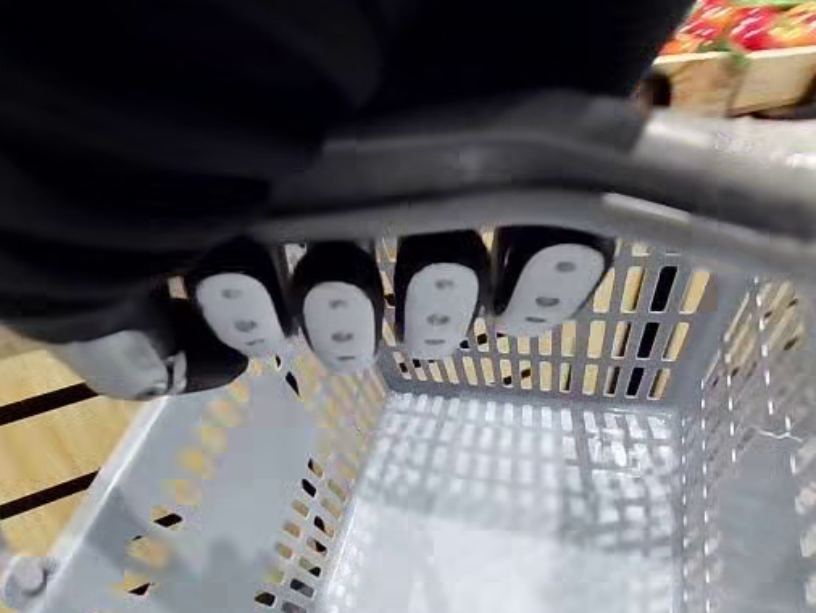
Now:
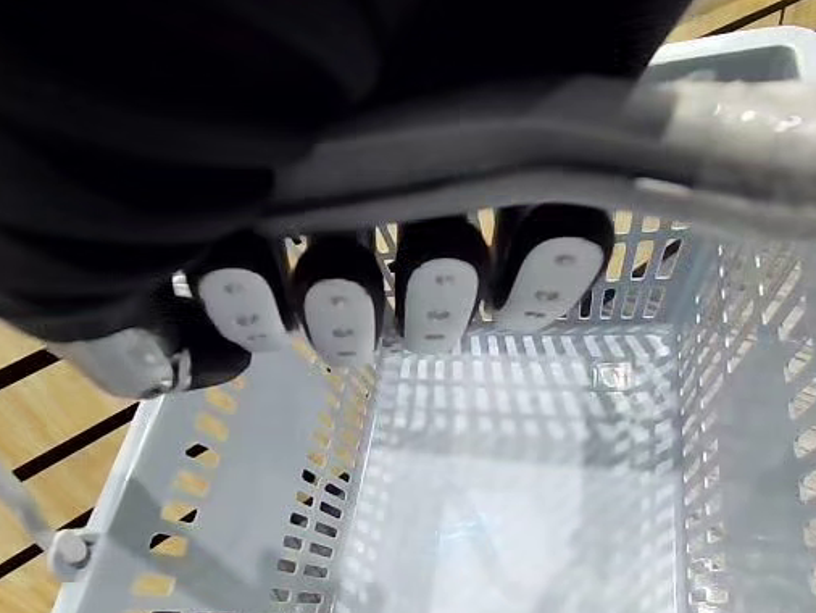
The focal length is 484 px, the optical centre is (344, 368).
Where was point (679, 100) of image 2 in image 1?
moved
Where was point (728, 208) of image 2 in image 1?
on the gripper
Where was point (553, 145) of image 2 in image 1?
on the gripper
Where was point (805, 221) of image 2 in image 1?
on the gripper
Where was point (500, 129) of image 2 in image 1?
on the gripper
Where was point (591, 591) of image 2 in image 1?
out of view
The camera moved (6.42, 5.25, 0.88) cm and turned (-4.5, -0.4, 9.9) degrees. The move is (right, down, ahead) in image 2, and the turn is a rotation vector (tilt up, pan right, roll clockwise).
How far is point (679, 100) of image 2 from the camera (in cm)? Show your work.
Match in image 1: it moved, so can't triangulate
Estimated depth ≈ 5.6 cm
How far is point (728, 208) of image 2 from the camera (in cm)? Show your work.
Match in image 1: it moves with the camera, so can't triangulate
Estimated depth ≈ 5.8 cm
